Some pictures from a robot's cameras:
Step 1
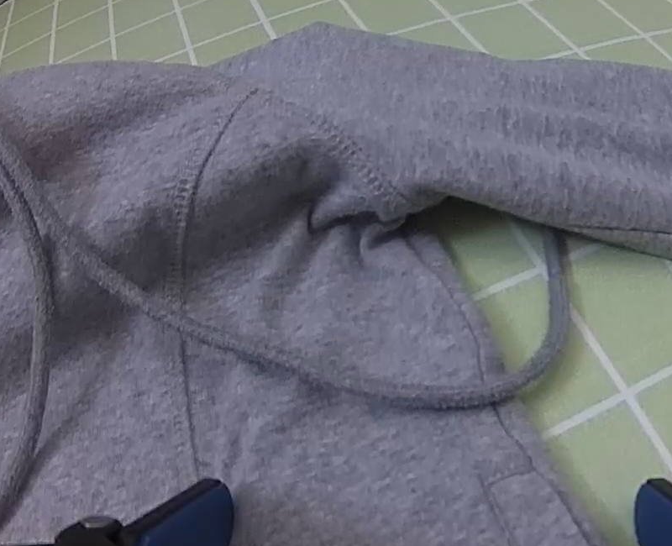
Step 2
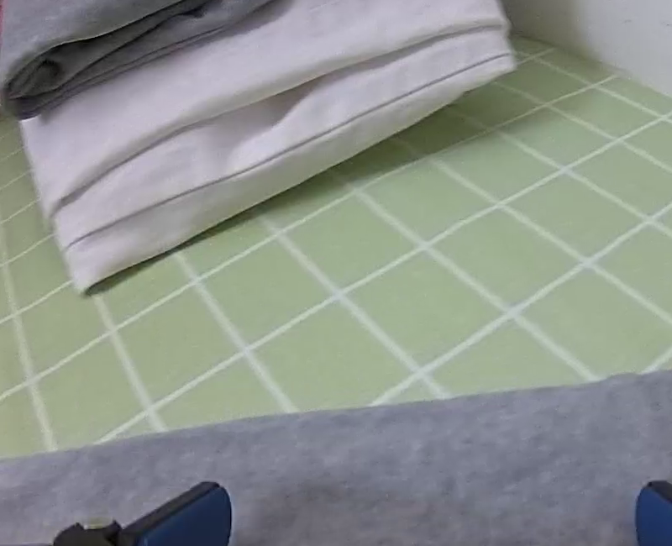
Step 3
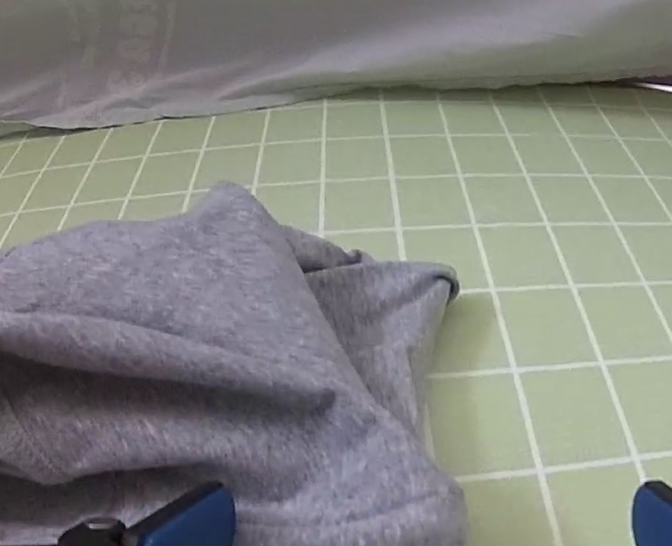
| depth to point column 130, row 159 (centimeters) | 39 |
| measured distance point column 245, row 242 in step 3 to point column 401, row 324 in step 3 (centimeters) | 6 |
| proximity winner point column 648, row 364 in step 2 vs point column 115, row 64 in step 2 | point column 648, row 364 in step 2 |
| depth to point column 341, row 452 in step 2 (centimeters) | 17 |
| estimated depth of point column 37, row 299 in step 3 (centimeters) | 19 |
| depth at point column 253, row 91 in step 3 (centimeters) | 42 |
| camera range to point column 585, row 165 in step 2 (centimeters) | 26 |
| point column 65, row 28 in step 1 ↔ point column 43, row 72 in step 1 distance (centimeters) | 16 |
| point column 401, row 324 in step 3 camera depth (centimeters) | 23 |
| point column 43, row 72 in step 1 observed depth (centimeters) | 21 |
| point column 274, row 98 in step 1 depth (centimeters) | 19 |
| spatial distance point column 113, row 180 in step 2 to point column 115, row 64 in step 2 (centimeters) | 5 |
